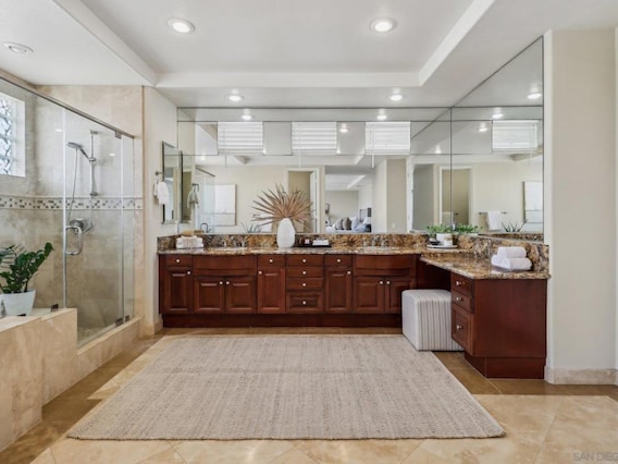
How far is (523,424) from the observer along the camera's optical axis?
208 centimetres

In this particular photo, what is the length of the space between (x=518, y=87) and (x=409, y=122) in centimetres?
151

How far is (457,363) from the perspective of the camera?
3014 millimetres

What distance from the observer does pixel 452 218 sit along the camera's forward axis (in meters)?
4.26

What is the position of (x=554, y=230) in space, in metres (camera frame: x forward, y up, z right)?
(2.61, 0.01, 1.78)

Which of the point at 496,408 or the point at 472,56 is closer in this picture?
the point at 496,408

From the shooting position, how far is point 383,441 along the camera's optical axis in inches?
75.1

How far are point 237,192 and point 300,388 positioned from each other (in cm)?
265

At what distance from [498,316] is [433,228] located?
1.85 meters

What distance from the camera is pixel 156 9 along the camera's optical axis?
8.52 ft

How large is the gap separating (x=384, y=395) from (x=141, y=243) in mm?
2779

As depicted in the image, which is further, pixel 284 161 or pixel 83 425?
pixel 284 161

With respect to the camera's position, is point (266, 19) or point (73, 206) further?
point (73, 206)

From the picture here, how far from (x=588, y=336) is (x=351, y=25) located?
2926 millimetres

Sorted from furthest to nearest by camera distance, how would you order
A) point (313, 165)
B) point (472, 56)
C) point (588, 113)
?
point (313, 165)
point (472, 56)
point (588, 113)

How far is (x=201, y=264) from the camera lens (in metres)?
3.89

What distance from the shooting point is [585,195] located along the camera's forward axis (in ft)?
8.53

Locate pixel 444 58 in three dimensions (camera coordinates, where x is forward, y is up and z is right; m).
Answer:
(3.11, 1.50, 1.17)

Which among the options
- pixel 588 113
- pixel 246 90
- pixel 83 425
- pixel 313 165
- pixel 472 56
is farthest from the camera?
pixel 313 165

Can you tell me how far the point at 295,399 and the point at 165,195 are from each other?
2604 mm

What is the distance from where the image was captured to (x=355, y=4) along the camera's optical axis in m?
2.56

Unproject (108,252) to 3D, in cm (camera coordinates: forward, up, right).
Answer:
(362, -20, -204)

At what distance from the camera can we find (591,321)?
2.61m
